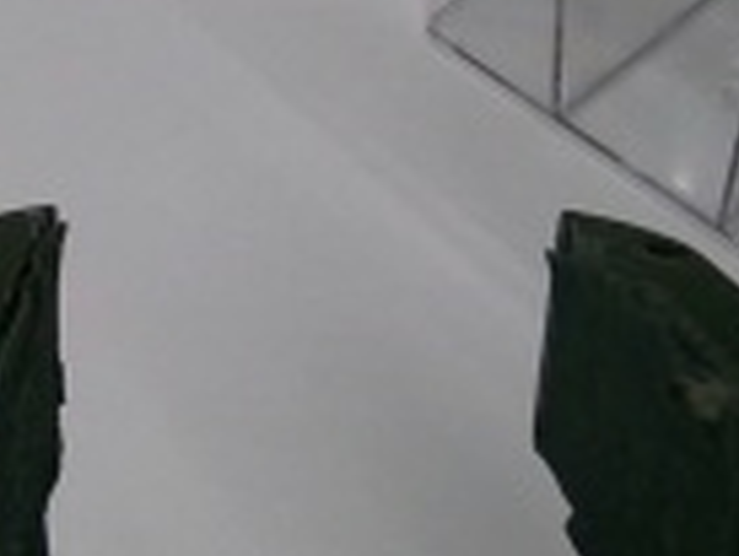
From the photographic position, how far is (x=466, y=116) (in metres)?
0.259

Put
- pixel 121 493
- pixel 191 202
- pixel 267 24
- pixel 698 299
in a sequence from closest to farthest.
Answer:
pixel 698 299, pixel 121 493, pixel 191 202, pixel 267 24

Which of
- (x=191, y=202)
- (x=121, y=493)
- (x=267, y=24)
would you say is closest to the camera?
(x=121, y=493)

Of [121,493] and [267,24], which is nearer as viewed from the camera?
[121,493]

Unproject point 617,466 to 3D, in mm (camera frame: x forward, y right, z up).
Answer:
(91, 18, -14)

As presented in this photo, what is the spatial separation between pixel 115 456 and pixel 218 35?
11.1 cm

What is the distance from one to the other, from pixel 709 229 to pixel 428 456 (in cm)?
7.2

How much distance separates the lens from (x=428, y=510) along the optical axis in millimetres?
211

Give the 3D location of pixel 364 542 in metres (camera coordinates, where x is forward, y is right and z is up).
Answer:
(0.209, -0.002, -0.046)

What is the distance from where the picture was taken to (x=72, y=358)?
0.770 feet

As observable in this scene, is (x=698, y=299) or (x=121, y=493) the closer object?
(x=698, y=299)

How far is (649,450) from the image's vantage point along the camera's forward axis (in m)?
0.086

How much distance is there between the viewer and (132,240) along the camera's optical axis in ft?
0.819

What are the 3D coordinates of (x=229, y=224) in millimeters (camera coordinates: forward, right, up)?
(249, -31, 12)

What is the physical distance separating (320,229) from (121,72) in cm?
7.1

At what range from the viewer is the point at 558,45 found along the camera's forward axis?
237 mm

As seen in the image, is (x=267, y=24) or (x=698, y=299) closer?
(x=698, y=299)

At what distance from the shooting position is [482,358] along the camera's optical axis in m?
0.226

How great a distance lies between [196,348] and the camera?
0.234m

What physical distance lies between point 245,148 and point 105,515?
0.289ft

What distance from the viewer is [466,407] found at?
0.726 feet

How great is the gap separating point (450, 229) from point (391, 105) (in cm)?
3.6

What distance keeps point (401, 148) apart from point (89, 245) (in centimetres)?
7.1
